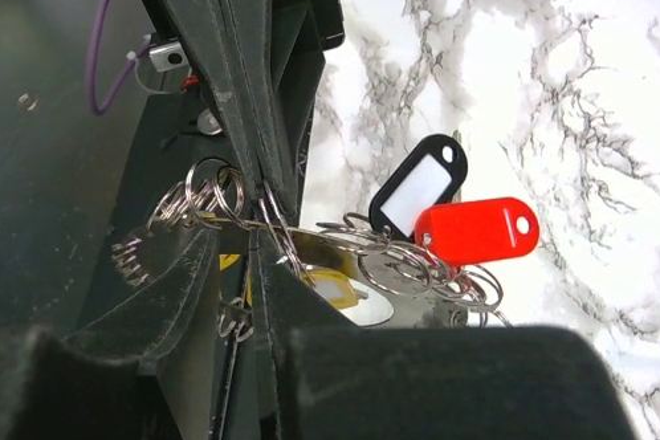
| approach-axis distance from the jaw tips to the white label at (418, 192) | 0.03m |
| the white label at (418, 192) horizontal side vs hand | Right |
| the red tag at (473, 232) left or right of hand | Right |
